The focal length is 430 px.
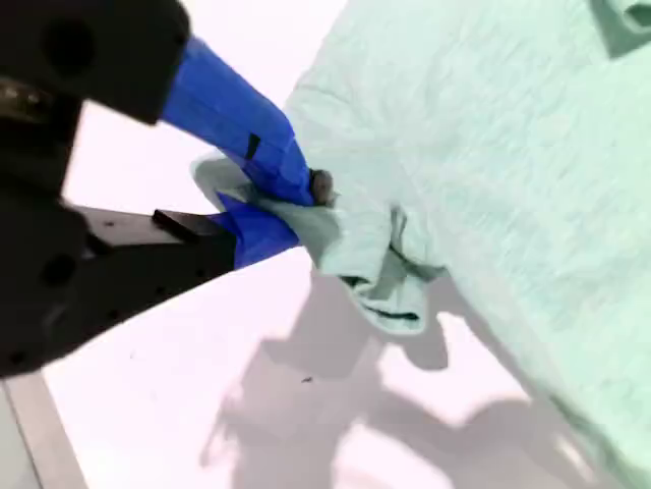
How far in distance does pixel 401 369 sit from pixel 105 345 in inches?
7.07

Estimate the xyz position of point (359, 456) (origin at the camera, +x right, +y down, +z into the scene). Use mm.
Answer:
(4, 81, 148)

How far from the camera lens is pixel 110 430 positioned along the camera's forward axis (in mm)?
226

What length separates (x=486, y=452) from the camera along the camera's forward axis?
0.126 metres

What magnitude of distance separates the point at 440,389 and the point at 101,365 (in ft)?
0.639

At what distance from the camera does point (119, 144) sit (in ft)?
0.866

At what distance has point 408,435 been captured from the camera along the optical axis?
139 millimetres

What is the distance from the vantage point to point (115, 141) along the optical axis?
26.7 centimetres

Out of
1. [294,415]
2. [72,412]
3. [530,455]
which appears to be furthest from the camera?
[72,412]

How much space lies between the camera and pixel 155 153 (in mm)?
241

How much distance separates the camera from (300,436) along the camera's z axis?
0.161 meters

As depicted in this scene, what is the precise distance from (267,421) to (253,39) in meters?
0.184

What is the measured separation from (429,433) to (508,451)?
2.3 centimetres

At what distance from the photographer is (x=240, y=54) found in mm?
212

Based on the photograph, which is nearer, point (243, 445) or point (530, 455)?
point (530, 455)

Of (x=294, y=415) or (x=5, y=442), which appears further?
(x=5, y=442)

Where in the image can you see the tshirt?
(488, 153)

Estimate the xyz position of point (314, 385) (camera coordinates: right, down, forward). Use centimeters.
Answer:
(-1.2, 6.1, 16.1)
